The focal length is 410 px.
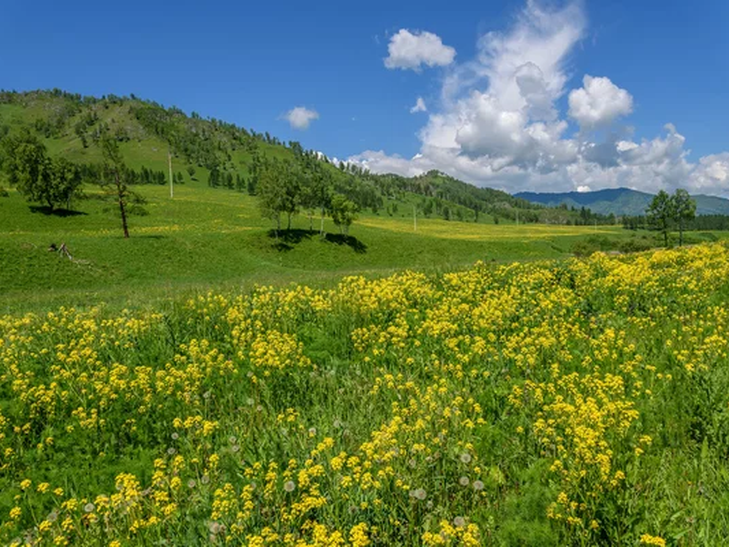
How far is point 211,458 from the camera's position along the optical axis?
468 cm

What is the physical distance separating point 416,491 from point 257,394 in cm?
394

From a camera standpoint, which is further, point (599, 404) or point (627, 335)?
point (627, 335)

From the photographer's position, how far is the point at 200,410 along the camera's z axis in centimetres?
657

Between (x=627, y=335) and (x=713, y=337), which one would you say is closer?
(x=713, y=337)

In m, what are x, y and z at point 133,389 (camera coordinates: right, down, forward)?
(-3.94, 1.97, 6.86)

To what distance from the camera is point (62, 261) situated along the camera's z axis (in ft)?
114

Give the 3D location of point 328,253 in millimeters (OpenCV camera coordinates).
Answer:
(-5219, -2881, 59449)

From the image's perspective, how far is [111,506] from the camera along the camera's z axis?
435 centimetres

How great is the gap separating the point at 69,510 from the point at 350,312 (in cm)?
698

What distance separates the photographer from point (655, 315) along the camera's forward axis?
32.7 ft

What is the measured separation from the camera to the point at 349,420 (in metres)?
5.99

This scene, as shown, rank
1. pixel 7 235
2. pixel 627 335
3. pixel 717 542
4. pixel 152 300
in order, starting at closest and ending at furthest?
1. pixel 717 542
2. pixel 627 335
3. pixel 152 300
4. pixel 7 235

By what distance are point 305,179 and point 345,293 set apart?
56469 millimetres

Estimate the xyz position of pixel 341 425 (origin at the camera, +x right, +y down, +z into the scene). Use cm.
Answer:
(-33, 213, 569)

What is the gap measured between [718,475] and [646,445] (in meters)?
0.78

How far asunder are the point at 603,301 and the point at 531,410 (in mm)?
6992

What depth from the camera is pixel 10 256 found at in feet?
107

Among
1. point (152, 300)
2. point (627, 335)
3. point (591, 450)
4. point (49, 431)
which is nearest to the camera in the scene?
point (591, 450)

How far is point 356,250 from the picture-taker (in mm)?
62769

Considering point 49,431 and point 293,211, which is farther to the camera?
point 293,211

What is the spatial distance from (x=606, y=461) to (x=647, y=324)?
21.9ft

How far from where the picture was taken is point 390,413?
6.12 m
